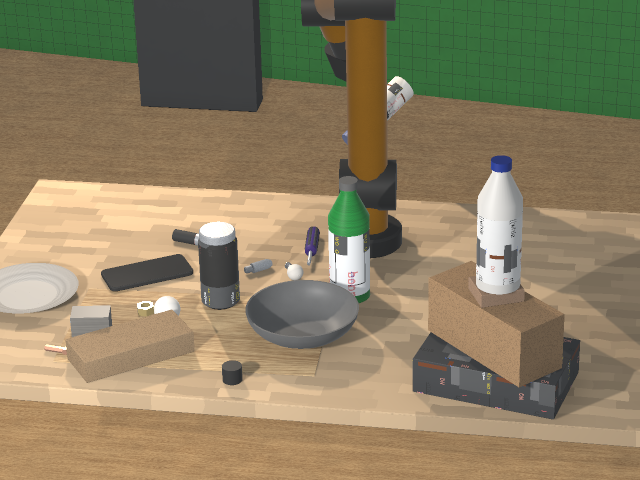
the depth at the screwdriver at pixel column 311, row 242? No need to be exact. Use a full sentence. From the viewpoint of this photo, the screwdriver at pixel column 311, row 242 is 317 centimeters away.
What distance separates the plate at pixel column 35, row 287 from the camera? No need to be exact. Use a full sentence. The picture puts the plate at pixel column 35, row 287 at a depth of 308 centimeters.
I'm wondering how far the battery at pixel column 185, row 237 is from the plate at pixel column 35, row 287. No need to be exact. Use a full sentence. The real-world distance between the plate at pixel column 35, row 287 and the battery at pixel column 185, row 237 is approximately 28 centimeters.
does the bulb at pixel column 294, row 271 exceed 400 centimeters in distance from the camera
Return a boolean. false
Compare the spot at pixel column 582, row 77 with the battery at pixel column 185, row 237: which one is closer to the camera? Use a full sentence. The nearer to the camera, of the spot at pixel column 582, row 77 and the battery at pixel column 185, row 237, is the battery at pixel column 185, row 237.
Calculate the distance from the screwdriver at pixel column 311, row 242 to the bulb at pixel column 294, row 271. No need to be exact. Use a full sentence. The distance of the screwdriver at pixel column 311, row 242 from the bulb at pixel column 294, row 271 is about 11 centimeters.
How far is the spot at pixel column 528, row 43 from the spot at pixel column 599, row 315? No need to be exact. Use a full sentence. The spot at pixel column 599, row 315 lies at a distance from the spot at pixel column 528, row 43 of about 281 centimeters.
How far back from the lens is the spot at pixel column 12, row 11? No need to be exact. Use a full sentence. Judging by eye, the spot at pixel column 12, row 11 is 622 centimeters from the camera.
